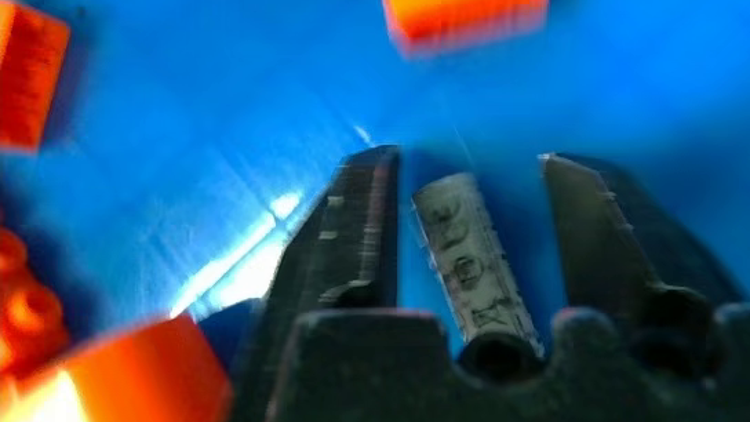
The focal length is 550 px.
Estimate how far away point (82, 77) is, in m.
0.130
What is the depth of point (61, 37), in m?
0.130
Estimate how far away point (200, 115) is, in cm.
12.6
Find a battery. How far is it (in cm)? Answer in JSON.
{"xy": [468, 258], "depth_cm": 10.9}
